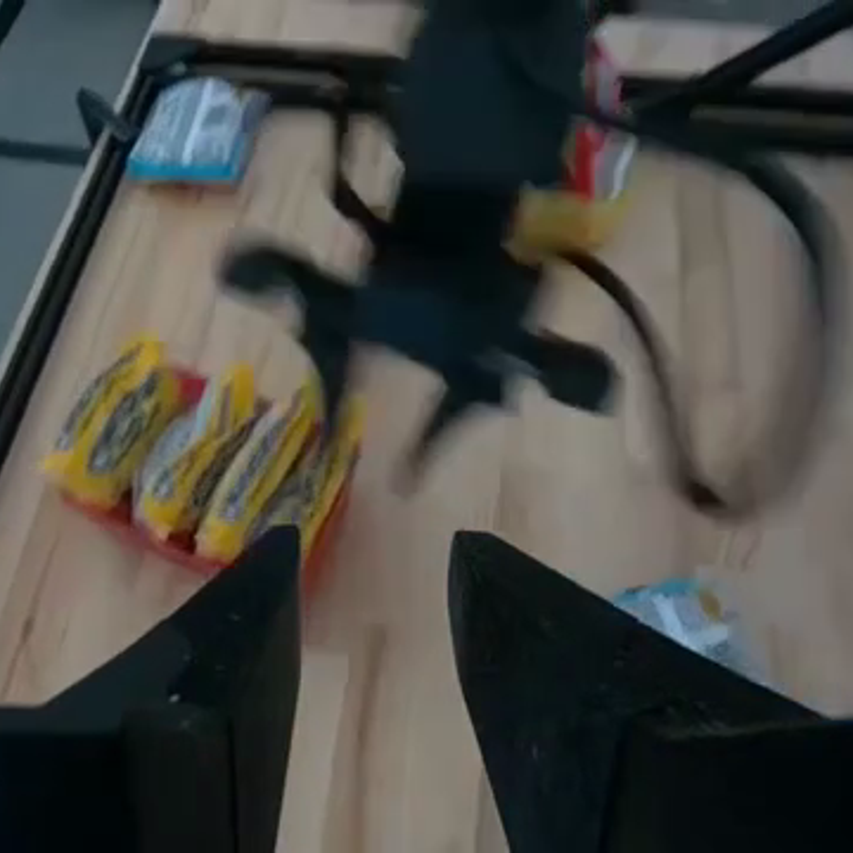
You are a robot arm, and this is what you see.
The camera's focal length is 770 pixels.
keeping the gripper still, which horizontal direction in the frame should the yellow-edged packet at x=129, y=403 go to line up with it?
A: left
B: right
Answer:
B
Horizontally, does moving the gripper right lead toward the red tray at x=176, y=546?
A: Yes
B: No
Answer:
B
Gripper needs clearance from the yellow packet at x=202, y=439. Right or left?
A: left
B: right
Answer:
B
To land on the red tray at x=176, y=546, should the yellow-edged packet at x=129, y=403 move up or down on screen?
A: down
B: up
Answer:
A
